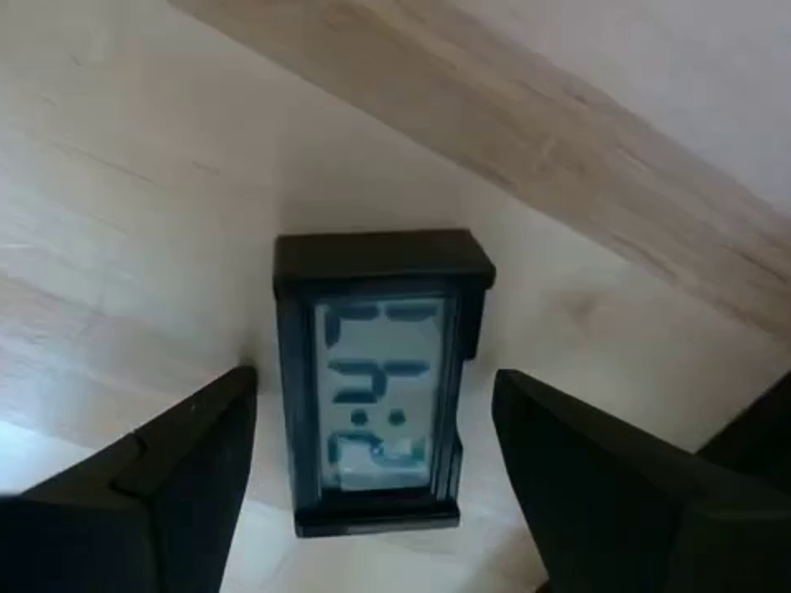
- tool-frame up/down offset to the small black digital clock seen at [378, 387]: up: 0.5 centimetres
- measured depth of the small black digital clock seen at [378, 387]: 9.9 centimetres
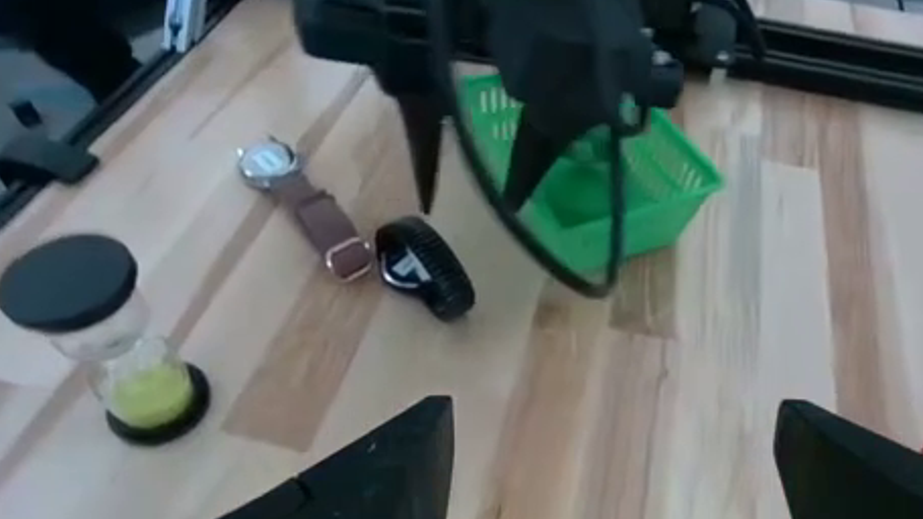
- measured depth of the brown-strapped wristwatch seen at [297, 191]: 41.5 centimetres
